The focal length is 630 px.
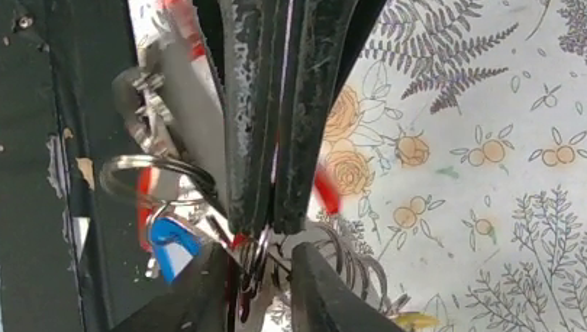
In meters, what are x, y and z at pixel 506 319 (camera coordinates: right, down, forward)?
(0.110, 0.080, 0.329)

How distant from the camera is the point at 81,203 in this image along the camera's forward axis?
1.321 feet

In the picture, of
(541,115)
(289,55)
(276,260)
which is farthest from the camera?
(541,115)

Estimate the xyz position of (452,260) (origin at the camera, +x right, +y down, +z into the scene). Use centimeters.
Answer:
(8.6, 5.1, 34.3)

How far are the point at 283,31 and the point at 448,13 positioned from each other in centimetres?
29.6

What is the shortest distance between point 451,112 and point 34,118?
0.278m

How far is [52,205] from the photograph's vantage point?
40.6 centimetres

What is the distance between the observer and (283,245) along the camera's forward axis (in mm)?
139

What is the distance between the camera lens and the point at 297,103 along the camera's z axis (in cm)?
11.2

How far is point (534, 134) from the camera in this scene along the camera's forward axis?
1.152 ft

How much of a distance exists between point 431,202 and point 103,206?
0.205 meters

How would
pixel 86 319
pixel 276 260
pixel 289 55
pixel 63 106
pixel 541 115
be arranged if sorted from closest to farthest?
pixel 289 55 → pixel 276 260 → pixel 541 115 → pixel 86 319 → pixel 63 106

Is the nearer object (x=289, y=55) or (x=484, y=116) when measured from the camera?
(x=289, y=55)

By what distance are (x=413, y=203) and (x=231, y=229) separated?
0.246 metres

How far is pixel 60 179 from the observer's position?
41.0 cm

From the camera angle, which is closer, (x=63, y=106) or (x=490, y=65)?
(x=490, y=65)

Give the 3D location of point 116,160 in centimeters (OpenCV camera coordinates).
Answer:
(-11.2, -0.4, 39.1)

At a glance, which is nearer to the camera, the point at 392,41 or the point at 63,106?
the point at 392,41

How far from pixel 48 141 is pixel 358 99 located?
211mm

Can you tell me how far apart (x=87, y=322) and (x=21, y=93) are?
172 millimetres

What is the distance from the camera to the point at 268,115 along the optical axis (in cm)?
11.3

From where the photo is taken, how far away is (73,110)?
1.394ft

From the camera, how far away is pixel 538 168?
34.6 centimetres
